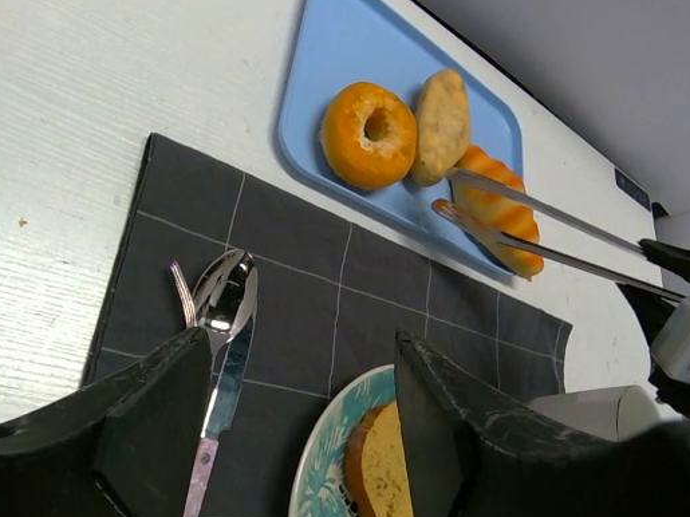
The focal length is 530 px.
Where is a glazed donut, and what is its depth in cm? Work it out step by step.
Pixel: (366, 127)
Opposite edges: (368, 82), (368, 188)
Apparent span = 188 - 82 = 106 px
True span ≈ 9.0 cm
Depth = focal length · true span / apparent span = 530 · 9.0 / 106 = 45.0 cm
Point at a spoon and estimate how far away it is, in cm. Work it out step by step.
Pixel: (227, 288)
Opposite edges: (199, 279), (247, 320)
Apparent span = √((247 - 199)² + (320 - 279)²) = 63 px
True span ≈ 4.1 cm
Depth = focal length · true span / apparent span = 530 · 4.1 / 63 = 34.5 cm
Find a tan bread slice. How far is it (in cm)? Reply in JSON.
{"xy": [375, 469], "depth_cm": 34.7}
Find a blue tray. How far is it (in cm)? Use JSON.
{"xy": [354, 40], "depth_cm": 49.3}
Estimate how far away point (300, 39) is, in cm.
44.1
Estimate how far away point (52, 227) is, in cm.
29.8
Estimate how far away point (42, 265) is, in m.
0.289
